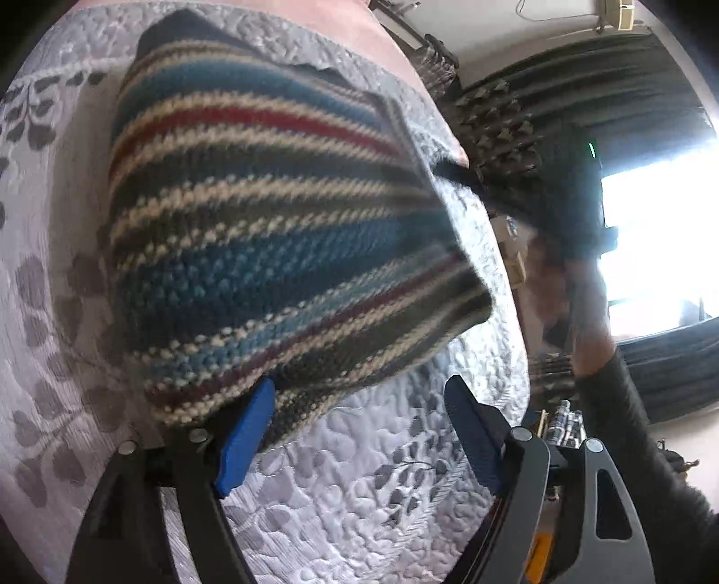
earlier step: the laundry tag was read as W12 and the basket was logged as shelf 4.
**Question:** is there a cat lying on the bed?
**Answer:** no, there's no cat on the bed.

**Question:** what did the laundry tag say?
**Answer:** the laundry tag said W12.

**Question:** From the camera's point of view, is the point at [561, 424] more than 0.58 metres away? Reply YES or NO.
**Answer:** YES

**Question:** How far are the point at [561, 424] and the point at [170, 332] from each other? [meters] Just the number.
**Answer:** 1.544

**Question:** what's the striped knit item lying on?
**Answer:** it's lying on the bedspread with the leaf pattern.

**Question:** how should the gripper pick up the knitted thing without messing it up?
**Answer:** pinch a folded edge gently and lift slowly so the knit doesn't snag or stretch.

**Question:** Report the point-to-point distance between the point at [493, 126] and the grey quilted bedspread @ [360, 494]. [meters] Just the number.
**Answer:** 2.431

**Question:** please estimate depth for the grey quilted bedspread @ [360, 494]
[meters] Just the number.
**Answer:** 0.165

